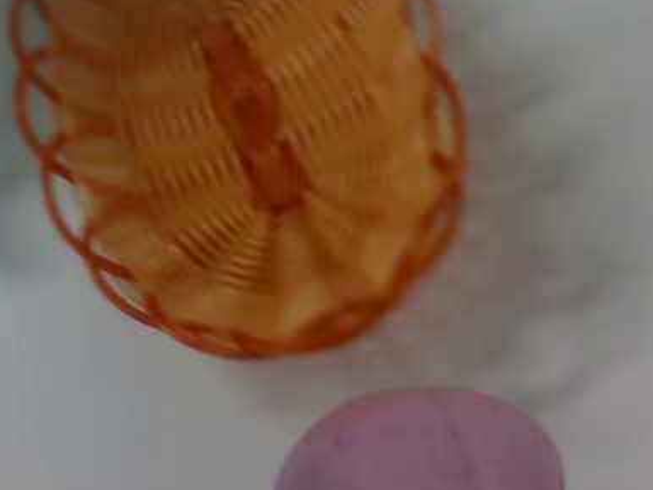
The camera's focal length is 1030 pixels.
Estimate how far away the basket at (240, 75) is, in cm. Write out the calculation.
True size ≈ 12.9 cm
Opposite edges: (41, 162), (439, 22)
Apparent size = sqrt((439 - 41)^2 + (162 - 22)^2) = 422 px
Depth = focal length * true size / apparent size = 1030 * 12.9 / 422 = 31.5 cm
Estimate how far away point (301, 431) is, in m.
0.277
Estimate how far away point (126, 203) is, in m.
0.302
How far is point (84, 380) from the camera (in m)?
0.303
